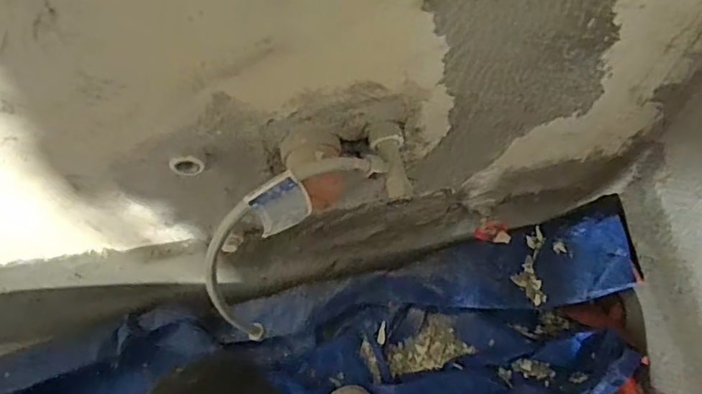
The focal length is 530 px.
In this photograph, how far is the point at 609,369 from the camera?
31.09 inches

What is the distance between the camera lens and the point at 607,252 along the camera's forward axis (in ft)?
2.68

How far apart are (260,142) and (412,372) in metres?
0.50

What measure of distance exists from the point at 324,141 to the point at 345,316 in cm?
41.7

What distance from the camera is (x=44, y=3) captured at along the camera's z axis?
372 millimetres

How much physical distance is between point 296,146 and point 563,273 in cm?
52.5

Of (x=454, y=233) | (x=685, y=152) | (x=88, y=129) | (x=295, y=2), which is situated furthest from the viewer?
(x=454, y=233)

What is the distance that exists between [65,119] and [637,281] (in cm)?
78.6

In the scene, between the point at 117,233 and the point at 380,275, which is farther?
the point at 380,275

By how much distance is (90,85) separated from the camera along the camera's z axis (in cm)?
45.5

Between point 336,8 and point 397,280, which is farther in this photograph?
point 397,280

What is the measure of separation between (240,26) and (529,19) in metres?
0.25

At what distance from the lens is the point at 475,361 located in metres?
0.84

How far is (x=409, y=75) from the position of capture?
509 mm

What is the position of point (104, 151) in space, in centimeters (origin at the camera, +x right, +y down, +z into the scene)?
(-24.5, -4.5, 52.7)

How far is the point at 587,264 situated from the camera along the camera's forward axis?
83.1cm

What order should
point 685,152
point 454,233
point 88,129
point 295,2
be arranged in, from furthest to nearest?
1. point 454,233
2. point 685,152
3. point 88,129
4. point 295,2

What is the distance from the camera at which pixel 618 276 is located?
0.81 m

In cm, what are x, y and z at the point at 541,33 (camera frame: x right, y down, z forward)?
(17.7, -15.2, 49.2)

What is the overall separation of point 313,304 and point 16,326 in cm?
52.6

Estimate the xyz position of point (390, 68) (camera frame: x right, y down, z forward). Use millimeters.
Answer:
(37, -120, 497)

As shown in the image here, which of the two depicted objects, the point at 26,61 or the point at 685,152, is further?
the point at 685,152

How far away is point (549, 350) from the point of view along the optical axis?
820 mm
